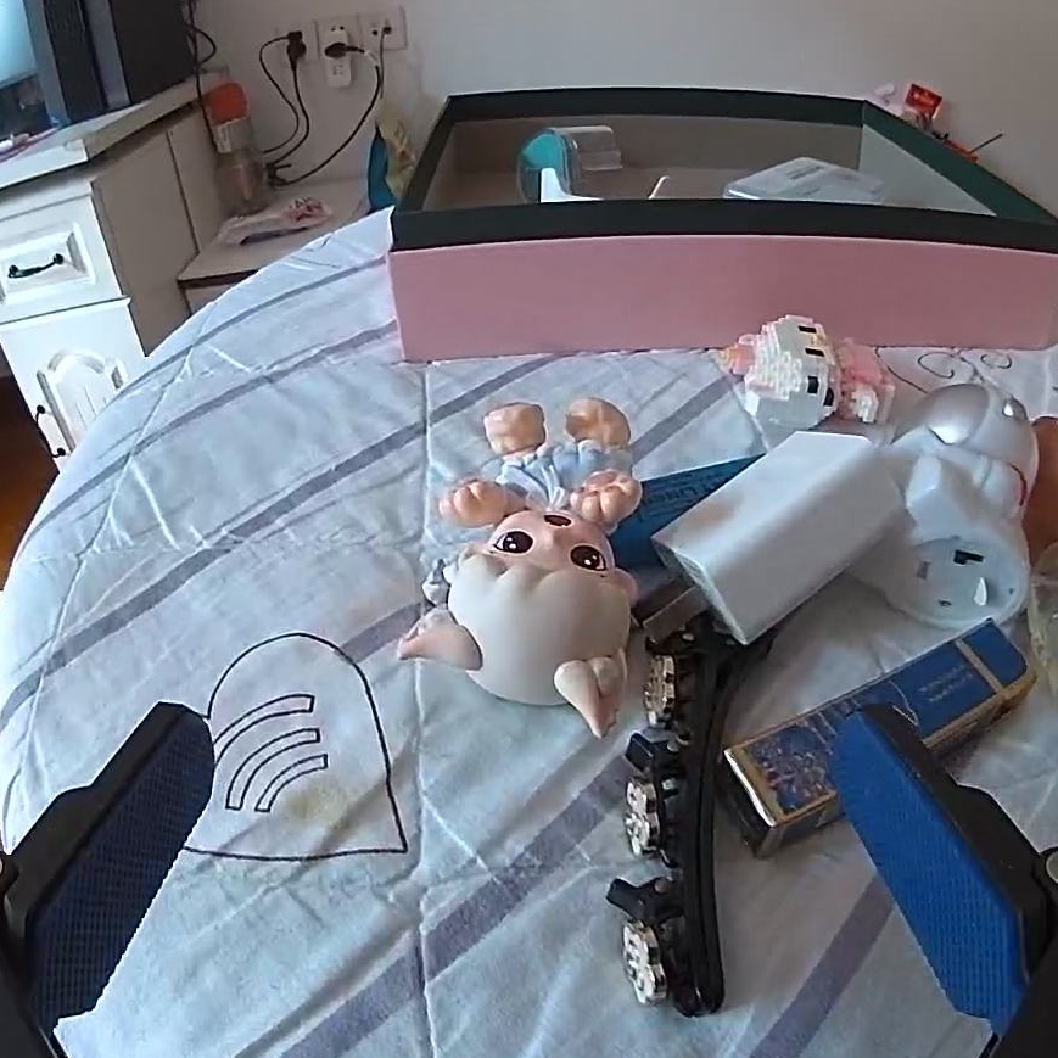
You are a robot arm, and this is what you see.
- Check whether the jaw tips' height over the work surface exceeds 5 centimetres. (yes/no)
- no
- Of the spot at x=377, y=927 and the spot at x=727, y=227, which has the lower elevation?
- the spot at x=377, y=927
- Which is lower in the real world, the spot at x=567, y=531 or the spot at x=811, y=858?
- the spot at x=811, y=858
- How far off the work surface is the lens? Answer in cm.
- 14 centimetres
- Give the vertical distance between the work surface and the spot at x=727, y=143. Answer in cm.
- 2 centimetres
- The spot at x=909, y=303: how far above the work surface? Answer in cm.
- 2 centimetres
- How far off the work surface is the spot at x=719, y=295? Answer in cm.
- 2 centimetres
